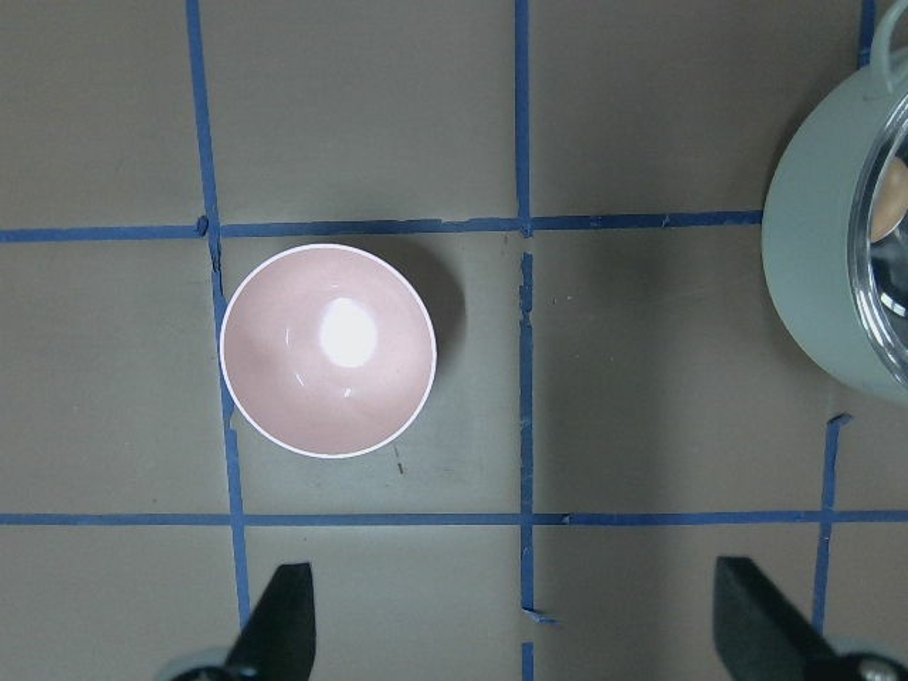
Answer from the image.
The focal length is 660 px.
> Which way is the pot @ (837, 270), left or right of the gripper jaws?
right
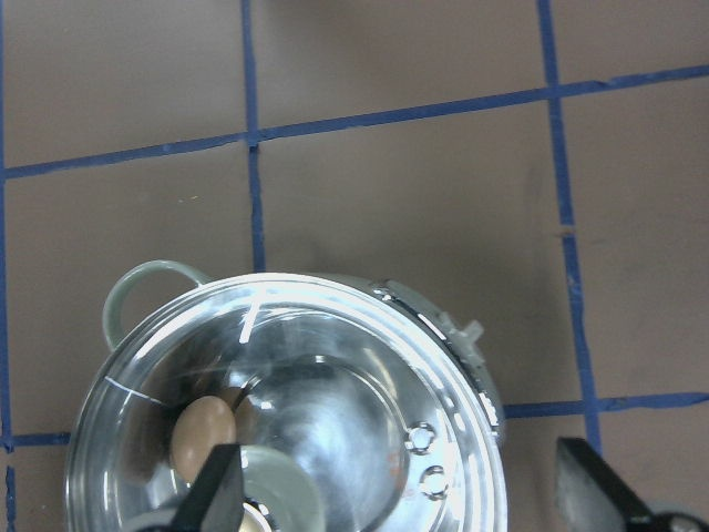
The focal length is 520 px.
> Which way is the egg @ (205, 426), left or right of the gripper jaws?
left
